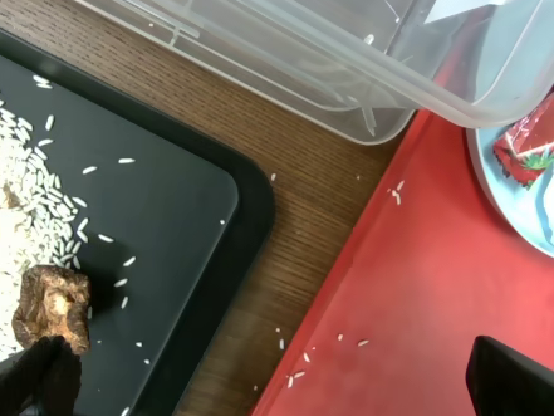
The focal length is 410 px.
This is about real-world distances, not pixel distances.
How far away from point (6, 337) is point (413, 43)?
233mm

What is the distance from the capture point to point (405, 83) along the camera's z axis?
0.344ft

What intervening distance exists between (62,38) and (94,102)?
1.17 inches

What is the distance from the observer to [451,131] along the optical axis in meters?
0.222

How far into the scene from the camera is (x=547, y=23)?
11.2cm

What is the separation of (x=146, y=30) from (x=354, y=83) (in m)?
0.097

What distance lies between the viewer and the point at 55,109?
0.180 meters

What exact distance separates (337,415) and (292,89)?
0.185 metres

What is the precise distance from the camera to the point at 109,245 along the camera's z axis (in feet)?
0.638

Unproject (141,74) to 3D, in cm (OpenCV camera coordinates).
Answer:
(-6.2, -6.1, 18.6)

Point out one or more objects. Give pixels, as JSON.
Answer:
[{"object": "clear plastic rectangular tub", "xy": [373, 49]}]

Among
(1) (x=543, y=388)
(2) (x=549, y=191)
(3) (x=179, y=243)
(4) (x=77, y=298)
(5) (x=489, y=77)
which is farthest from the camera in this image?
(2) (x=549, y=191)

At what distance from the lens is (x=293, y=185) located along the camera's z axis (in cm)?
21.1

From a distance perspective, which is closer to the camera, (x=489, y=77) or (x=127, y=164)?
(x=489, y=77)

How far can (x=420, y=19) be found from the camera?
7.26 inches

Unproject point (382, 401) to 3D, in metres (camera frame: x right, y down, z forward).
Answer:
(0.063, 0.116, 0.243)

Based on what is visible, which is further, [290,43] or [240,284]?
[240,284]

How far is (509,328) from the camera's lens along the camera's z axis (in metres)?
0.252
